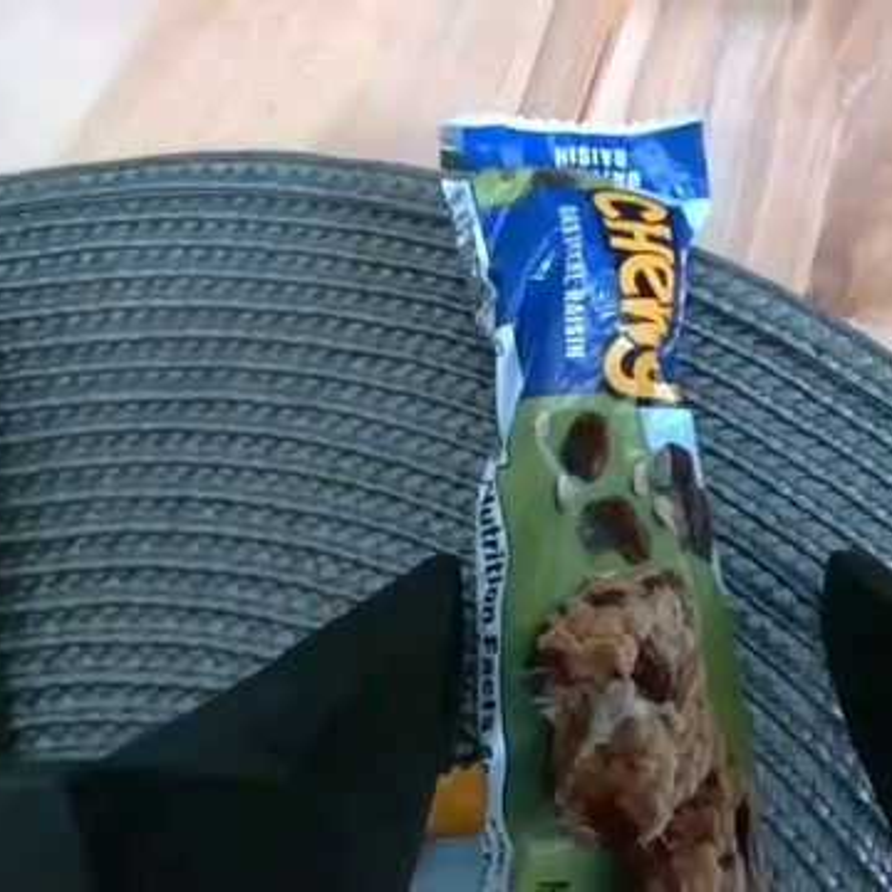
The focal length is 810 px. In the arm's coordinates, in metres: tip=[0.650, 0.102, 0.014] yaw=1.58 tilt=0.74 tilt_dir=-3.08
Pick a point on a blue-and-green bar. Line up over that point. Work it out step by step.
Blue-and-green bar: pixel (605, 472)
Spot straight below the gripper: (644, 584)
Error right in the picture: about -0.005 m
Error up in the picture: about 0.010 m
Picture right, in the arm's axes = (cos(yaw), sin(yaw)) = (cos(1.58), sin(1.58)) = (-0.009, 1.000)
Picture up, in the arm's axes = (-sin(yaw), cos(yaw)) = (-1.000, -0.009)
Move = error right * picture right + error up * picture up = -0.005 * (-0.009, 1.000) + 0.010 * (-1.000, -0.009) = (-0.010, -0.005) m
Target = tip + move = (0.650, 0.102) + (-0.010, -0.005) = (0.640, 0.097) m
Length of the move = sqrt((-0.010)^2 + (-0.005)^2) = 0.011 m
Lined up to begin with (within 0.02 m)? 0.011 < 0.02, so yes
